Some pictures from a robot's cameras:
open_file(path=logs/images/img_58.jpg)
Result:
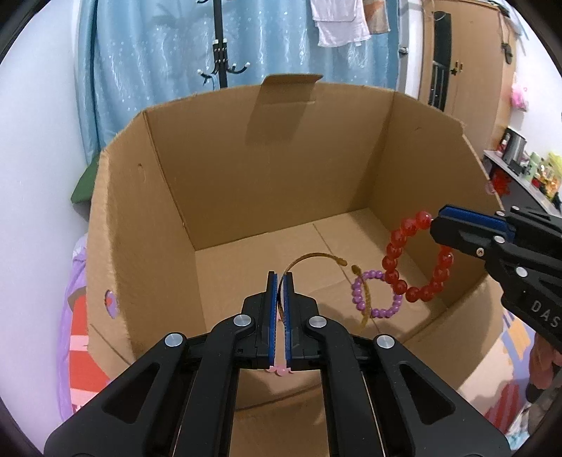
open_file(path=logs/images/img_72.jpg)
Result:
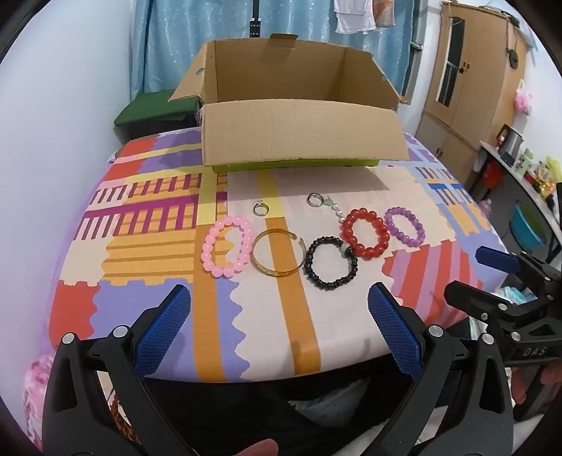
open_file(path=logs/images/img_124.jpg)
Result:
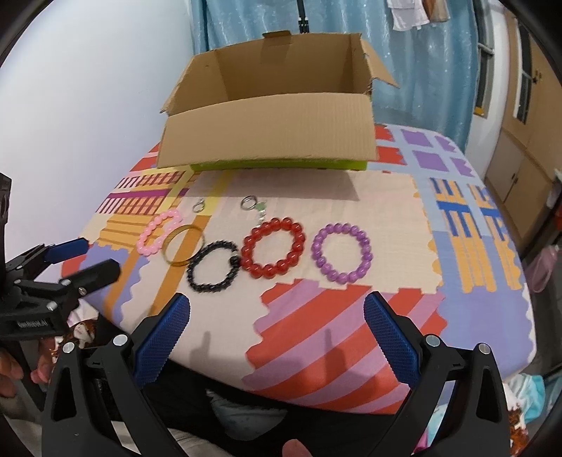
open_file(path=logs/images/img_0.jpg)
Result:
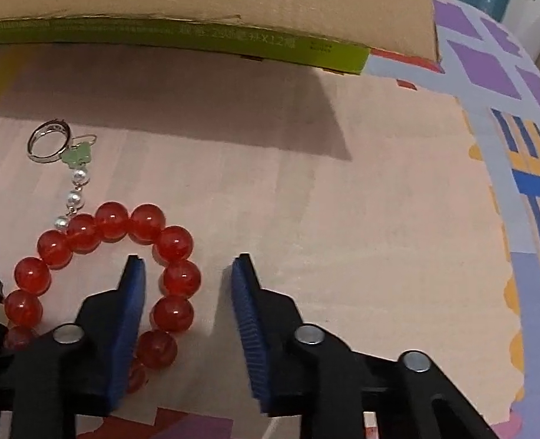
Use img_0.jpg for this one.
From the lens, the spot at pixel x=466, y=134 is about 0.201 meters away.
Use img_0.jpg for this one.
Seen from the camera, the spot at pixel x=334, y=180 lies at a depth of 0.163 meters.
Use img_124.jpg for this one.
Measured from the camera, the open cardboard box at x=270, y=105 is 0.236 meters away.
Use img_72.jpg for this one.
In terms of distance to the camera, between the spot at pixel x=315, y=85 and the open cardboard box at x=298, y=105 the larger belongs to the spot at pixel x=315, y=85.
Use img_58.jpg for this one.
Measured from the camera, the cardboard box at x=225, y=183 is 0.246 meters away.
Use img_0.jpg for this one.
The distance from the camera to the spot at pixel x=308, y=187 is 0.158 meters.
